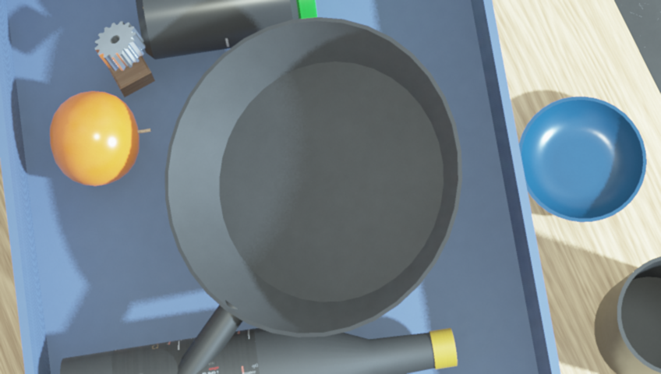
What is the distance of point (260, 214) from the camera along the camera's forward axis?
120.4 centimetres

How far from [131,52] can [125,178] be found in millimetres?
113

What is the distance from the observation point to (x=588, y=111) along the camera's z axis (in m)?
1.266

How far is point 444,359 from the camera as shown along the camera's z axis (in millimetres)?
1187

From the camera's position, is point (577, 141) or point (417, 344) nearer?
point (417, 344)

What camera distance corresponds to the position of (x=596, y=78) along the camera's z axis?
1285 mm

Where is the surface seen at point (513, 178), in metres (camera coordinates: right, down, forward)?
(0.143, -0.007, 1.207)

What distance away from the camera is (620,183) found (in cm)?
125.9

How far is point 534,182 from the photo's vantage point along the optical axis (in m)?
1.256

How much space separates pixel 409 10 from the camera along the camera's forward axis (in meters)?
1.295

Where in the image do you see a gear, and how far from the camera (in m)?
(119,46), 1.215 m

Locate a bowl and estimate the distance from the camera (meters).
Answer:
[582,159], 1.267 meters

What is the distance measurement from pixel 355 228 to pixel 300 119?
97 millimetres

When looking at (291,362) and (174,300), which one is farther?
(174,300)

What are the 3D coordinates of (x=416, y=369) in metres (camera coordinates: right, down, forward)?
(0.067, 0.141, 1.192)

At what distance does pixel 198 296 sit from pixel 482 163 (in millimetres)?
257

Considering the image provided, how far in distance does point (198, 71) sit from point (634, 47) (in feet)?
1.198

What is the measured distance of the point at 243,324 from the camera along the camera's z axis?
1243 millimetres
